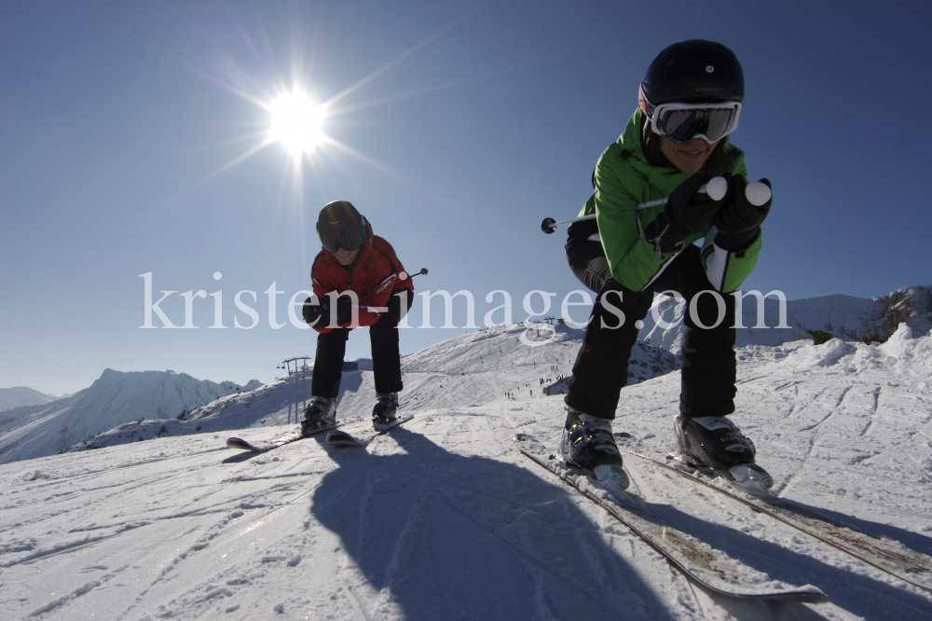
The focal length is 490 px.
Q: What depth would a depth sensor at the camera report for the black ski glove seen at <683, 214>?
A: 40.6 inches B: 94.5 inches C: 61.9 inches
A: A
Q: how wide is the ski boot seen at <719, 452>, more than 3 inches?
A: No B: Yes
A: B
